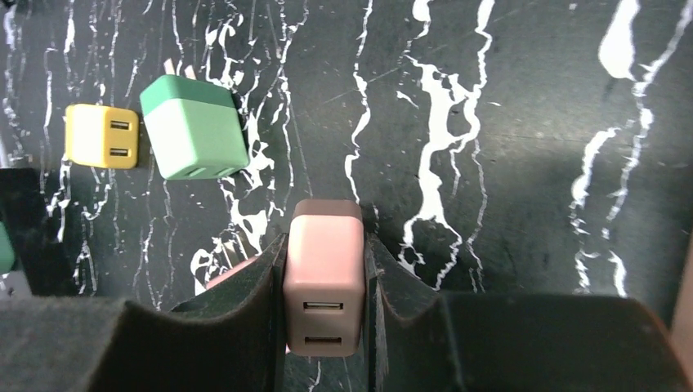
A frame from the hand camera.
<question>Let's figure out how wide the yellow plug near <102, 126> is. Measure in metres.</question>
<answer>0.048 m</answer>
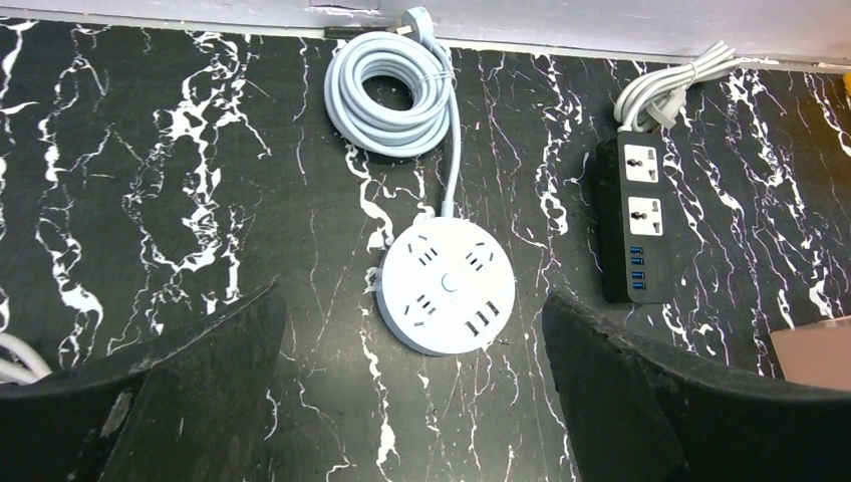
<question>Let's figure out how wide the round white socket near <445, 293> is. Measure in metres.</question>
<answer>0.109 m</answer>
